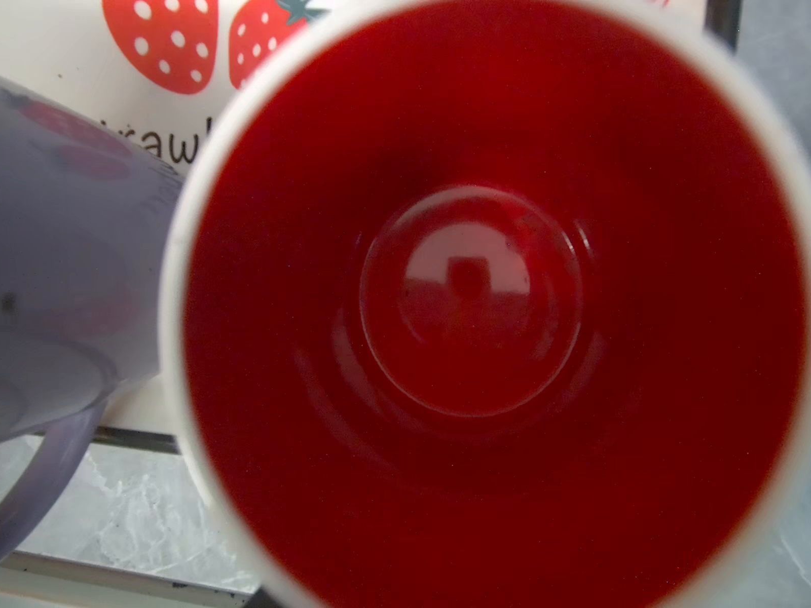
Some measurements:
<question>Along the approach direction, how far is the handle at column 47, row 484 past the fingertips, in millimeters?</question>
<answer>8</answer>
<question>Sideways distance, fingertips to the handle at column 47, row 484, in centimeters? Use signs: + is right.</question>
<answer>-11.7</answer>
